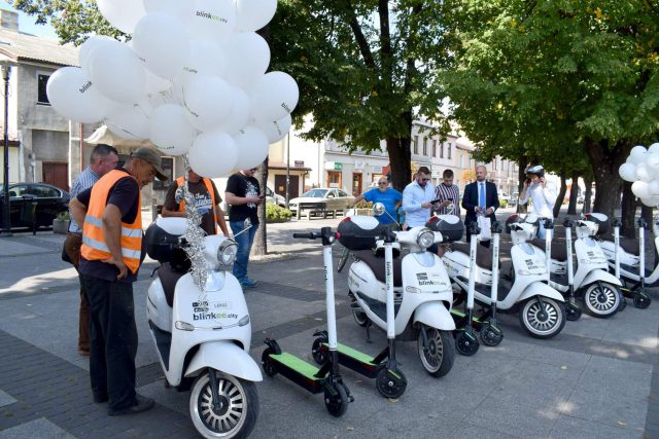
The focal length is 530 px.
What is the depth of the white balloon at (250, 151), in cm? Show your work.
Edges: (251, 126), (251, 168)
Actual size: about 33.7 cm
Size in pixels = 168 - 126 = 42 px
Distance from the camera = focal length * actual size / size in pixels = 530 * 33.7 / 42 = 425.3 cm
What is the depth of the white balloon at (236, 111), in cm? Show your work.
Edges: (242, 90), (233, 136)
Actual size: about 33.2 cm
Size in pixels = sqrt((242 - 233)^2 + (136 - 90)^2) = 47 px
Distance from the camera = focal length * actual size / size in pixels = 530 * 33.2 / 47 = 374.4 cm
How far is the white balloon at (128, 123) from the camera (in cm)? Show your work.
Edges: (104, 121), (150, 121)
Actual size: about 34.0 cm
Size in pixels = 150 - 104 = 46 px
Distance from the camera = focal length * actual size / size in pixels = 530 * 34.0 / 46 = 391.7 cm
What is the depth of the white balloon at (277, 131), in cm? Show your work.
Edges: (261, 129), (291, 117)
Actual size: about 28.0 cm
Size in pixels = sqrt((291 - 261)^2 + (129 - 117)^2) = 32 px
Distance from the camera = focal length * actual size / size in pixels = 530 * 28.0 / 32 = 463.8 cm
